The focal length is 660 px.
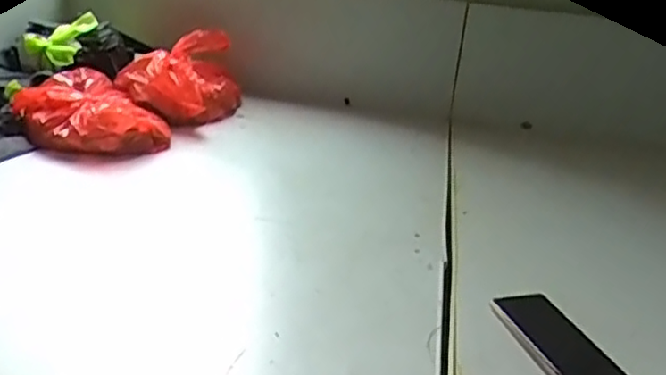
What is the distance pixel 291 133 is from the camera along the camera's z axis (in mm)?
1235

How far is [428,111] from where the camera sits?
1277mm

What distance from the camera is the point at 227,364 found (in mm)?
642

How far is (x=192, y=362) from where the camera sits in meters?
0.637

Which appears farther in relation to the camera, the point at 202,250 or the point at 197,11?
the point at 197,11

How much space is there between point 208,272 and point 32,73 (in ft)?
2.159

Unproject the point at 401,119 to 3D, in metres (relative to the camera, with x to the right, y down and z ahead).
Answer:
(0.137, -0.137, 1.317)

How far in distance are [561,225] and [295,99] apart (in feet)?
3.168

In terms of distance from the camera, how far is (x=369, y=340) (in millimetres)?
688

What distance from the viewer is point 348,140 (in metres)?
1.177

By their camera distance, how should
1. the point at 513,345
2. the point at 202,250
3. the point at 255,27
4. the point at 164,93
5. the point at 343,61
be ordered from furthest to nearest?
1. the point at 255,27
2. the point at 343,61
3. the point at 164,93
4. the point at 202,250
5. the point at 513,345

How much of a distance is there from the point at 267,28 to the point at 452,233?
0.771 meters

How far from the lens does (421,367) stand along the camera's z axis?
661 mm

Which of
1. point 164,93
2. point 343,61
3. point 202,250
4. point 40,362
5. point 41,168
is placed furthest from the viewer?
point 343,61

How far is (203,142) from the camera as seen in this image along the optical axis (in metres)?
1.159

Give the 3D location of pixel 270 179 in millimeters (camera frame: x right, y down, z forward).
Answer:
(-99, -12, 1037)

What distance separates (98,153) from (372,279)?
518 millimetres

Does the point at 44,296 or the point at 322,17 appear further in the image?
the point at 322,17

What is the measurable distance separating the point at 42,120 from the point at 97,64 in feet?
0.716

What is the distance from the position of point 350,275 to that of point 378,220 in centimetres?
15.0

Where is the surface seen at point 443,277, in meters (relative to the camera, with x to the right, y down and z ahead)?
(0.135, 0.110, 0.806)

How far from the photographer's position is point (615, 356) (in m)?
1.114

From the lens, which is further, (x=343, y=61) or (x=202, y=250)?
(x=343, y=61)
